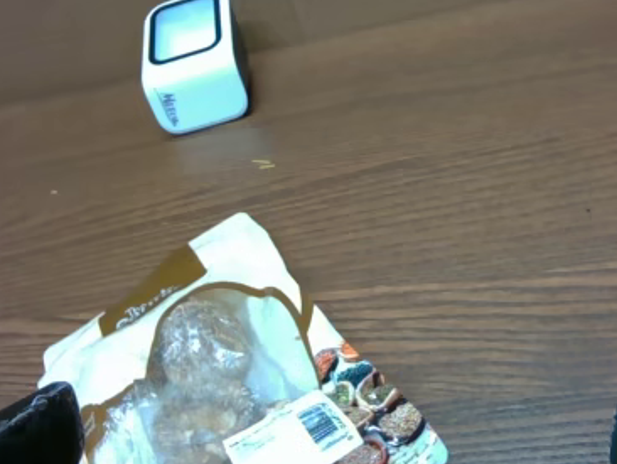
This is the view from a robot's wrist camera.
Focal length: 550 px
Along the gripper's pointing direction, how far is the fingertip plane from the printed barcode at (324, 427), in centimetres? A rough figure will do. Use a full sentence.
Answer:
The printed barcode at (324, 427) lies ahead of the gripper tips, along the gripper axis, by 10 cm.
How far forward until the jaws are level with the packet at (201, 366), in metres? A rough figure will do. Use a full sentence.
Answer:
The along-axis distance from the fingertips to the packet at (201, 366) works out to 0.14 m.
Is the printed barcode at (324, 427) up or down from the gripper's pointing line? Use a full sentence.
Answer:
In the tool frame, the vertical direction toward the printed barcode at (324, 427) is down.
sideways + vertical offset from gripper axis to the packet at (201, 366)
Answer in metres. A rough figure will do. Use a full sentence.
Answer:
The sideways and vertical offset from the gripper's axis to the packet at (201, 366) is 0.07 m to the left and 0.11 m down.
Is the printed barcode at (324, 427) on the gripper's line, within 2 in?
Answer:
No.
